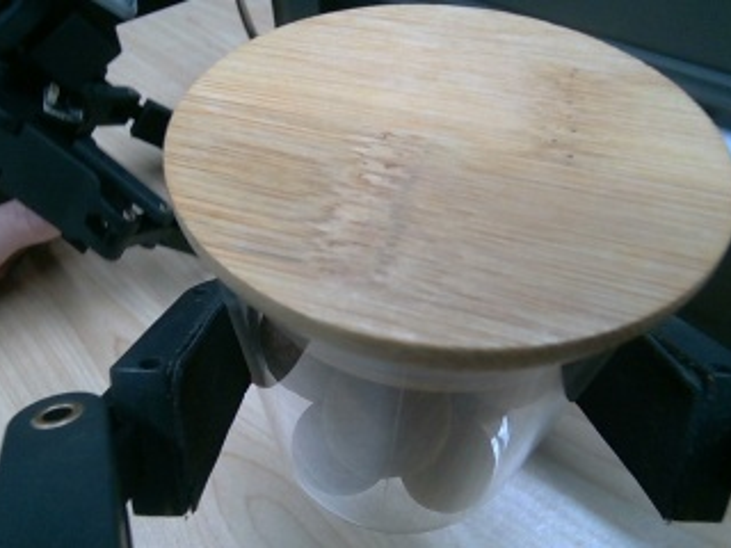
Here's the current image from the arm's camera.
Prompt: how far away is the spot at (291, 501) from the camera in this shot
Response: That's 6.3 inches.

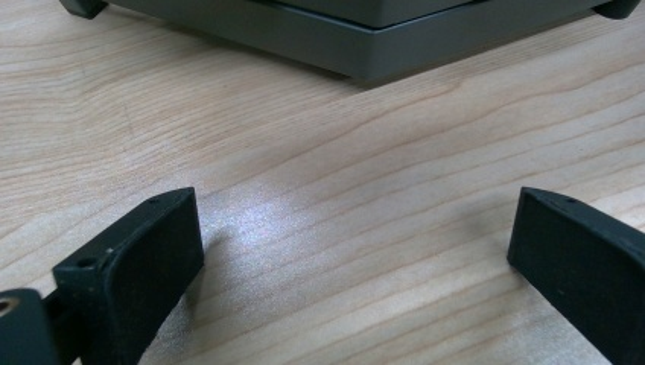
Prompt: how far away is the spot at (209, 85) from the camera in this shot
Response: That's 5.2 inches.

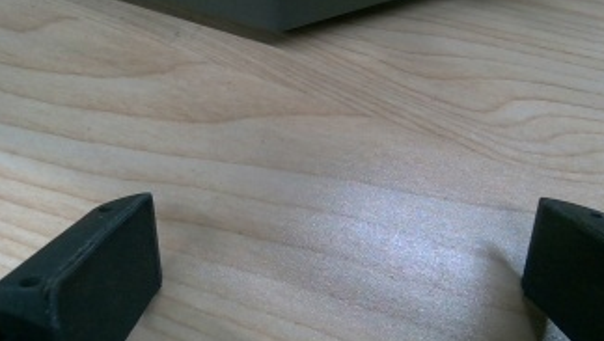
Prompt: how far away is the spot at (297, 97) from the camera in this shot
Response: That's 5.1 inches.

